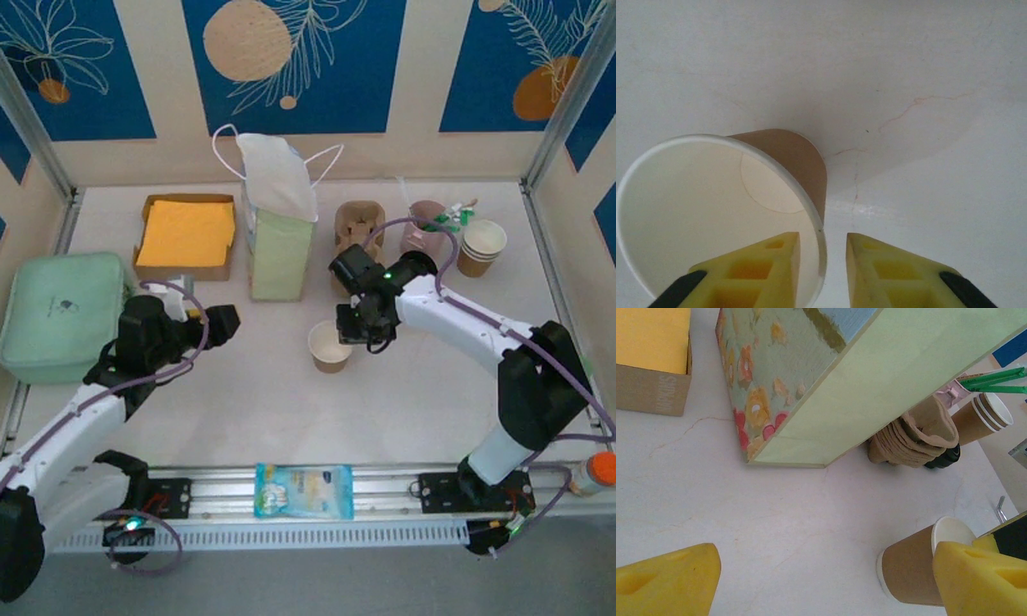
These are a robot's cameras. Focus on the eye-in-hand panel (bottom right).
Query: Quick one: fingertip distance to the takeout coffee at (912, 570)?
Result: 7.6 inches.
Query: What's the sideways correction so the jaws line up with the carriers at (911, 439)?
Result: 4.4 inches right.
